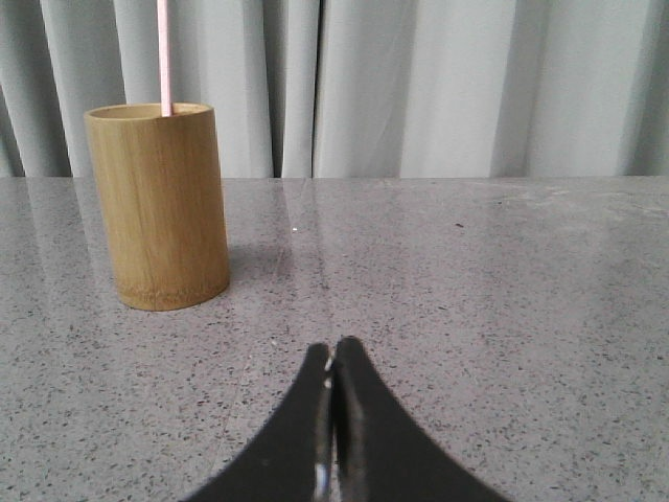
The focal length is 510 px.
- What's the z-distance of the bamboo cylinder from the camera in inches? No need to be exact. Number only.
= 12
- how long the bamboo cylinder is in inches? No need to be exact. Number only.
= 6
